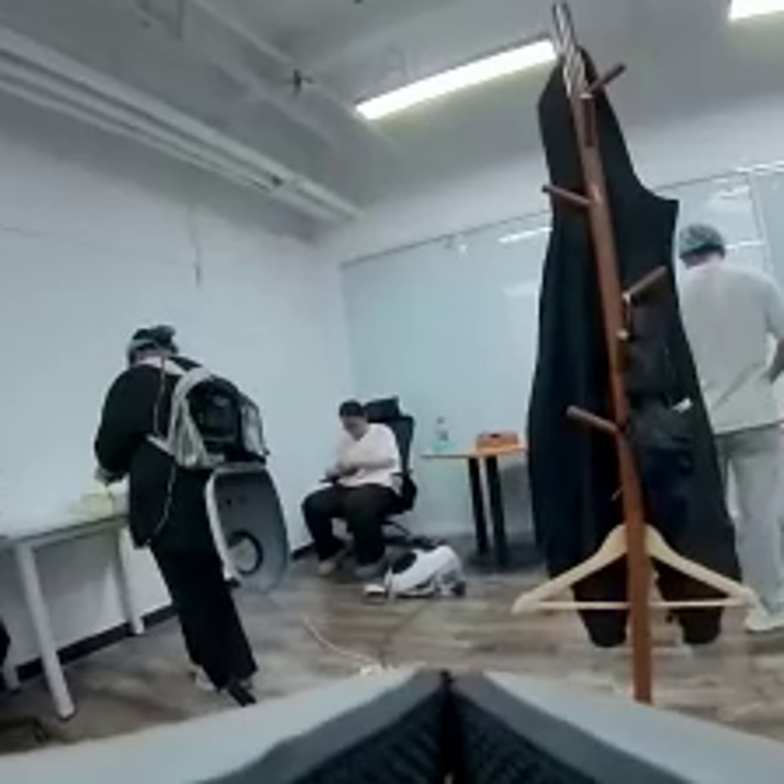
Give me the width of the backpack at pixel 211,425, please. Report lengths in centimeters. 40.9
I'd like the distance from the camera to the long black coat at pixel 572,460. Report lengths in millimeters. 965
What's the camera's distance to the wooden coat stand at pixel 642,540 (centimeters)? 86.4
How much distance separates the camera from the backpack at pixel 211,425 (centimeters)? 184.8
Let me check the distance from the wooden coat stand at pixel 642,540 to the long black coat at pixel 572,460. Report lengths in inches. 7.6
